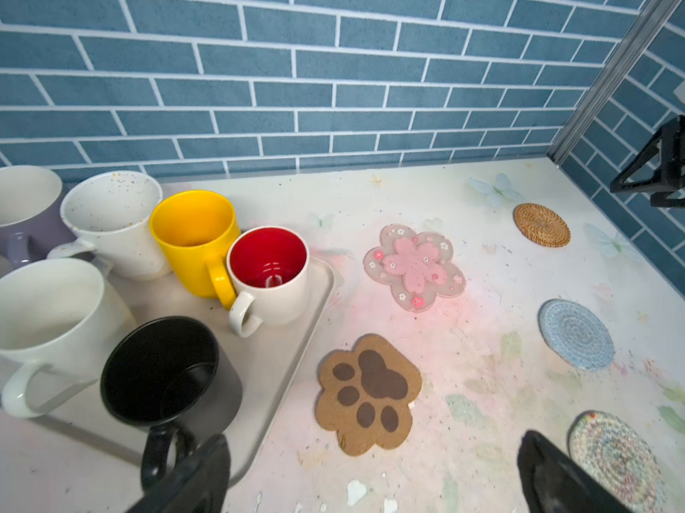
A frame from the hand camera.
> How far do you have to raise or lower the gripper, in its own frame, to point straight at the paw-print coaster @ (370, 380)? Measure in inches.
7.0 inches down
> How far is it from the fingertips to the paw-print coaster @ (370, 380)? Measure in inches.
10.2 inches
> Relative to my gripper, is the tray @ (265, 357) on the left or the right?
Left
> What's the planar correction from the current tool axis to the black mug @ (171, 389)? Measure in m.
0.207 metres to the left / 0.153 metres down
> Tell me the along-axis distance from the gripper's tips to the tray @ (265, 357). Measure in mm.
197 millimetres
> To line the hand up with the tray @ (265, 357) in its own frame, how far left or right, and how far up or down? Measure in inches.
4.9 inches to the left / 5.9 inches down
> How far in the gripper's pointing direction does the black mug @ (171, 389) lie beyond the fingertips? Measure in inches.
6.1 inches
